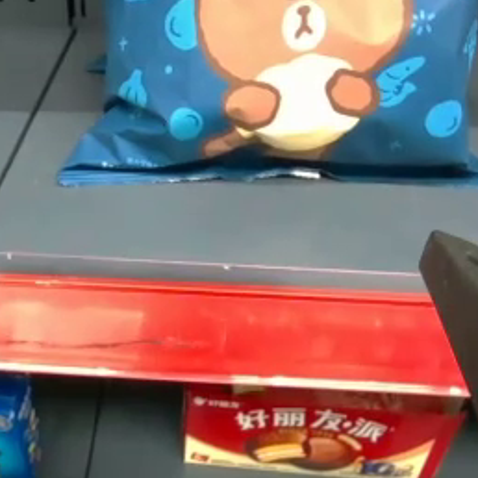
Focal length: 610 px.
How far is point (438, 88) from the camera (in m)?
0.284
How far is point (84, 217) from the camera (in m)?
0.280
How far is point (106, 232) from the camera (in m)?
0.271
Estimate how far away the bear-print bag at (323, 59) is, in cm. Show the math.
Actual span: about 17.2 cm
Endpoints: (106, 59), (471, 59)
Span in the image = 471 - 106 = 365 px
Depth = focal length * actual span / span in the image = 610 * 17.2 / 365 = 28.7 cm
